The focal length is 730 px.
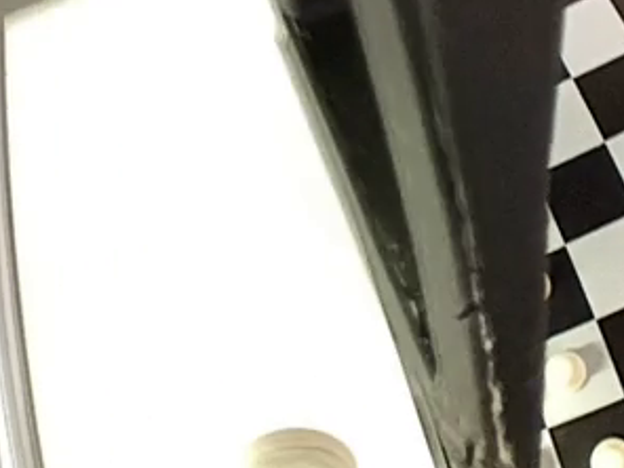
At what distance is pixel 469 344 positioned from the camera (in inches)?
2.41

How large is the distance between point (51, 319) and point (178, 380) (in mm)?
97

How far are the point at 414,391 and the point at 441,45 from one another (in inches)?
10.00

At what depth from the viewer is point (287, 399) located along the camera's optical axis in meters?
0.32

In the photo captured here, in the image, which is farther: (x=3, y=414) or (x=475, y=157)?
(x=3, y=414)

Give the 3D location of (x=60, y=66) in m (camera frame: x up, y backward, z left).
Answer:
(0.107, -0.444, 0.164)

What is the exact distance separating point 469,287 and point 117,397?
1.098 feet

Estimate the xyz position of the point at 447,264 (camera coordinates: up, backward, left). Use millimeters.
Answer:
(-3, -61, -12)

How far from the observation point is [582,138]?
0.28m

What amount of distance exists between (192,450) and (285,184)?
136mm

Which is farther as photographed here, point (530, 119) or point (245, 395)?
point (245, 395)

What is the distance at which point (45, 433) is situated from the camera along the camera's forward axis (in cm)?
37.8

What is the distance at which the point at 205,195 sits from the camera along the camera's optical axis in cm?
36.9

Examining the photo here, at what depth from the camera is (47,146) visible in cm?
43.0

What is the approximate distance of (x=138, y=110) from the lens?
0.40 metres

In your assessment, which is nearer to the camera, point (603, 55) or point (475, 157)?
point (475, 157)

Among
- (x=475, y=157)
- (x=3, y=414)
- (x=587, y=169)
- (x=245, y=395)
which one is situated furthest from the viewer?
(x=3, y=414)

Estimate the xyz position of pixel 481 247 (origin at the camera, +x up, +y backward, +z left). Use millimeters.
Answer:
(-1, -58, -14)

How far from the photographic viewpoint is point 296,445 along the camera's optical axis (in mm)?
85

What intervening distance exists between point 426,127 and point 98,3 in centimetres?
44.1

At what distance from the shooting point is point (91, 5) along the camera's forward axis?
446mm

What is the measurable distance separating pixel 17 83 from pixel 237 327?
0.822ft

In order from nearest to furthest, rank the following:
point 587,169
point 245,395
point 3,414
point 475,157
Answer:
1. point 475,157
2. point 587,169
3. point 245,395
4. point 3,414
